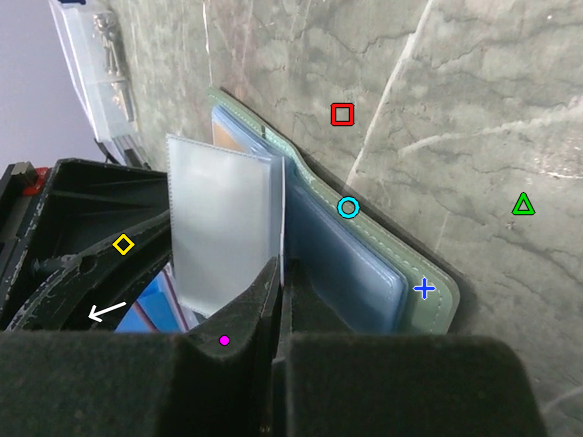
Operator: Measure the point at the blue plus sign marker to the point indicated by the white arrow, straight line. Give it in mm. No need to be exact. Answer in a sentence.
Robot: The distance of the point at the blue plus sign marker from the point indicated by the white arrow is about 153mm.
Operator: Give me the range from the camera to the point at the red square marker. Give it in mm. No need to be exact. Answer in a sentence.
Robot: The distance from the camera to the point at the red square marker is 118mm.
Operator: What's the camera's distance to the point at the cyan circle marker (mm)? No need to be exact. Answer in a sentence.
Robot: Measured from the camera, the point at the cyan circle marker is 124mm away.
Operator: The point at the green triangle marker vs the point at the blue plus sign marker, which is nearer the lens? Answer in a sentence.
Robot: Of the two, the point at the green triangle marker and the point at the blue plus sign marker, the one nearest the camera is the point at the green triangle marker.
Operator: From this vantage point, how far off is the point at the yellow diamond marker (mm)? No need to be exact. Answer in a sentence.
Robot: Measured from the camera, the point at the yellow diamond marker is 181mm away.
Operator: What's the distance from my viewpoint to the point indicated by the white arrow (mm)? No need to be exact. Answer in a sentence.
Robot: The point indicated by the white arrow is at a depth of 184mm.
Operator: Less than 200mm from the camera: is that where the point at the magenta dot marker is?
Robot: Yes
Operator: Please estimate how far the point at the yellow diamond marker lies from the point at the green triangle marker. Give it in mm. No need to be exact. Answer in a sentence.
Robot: The distance separating the point at the yellow diamond marker and the point at the green triangle marker is roughly 161mm.
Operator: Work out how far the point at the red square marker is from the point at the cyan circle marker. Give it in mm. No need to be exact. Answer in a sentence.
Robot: Measured point to point, the point at the red square marker and the point at the cyan circle marker are 28mm apart.
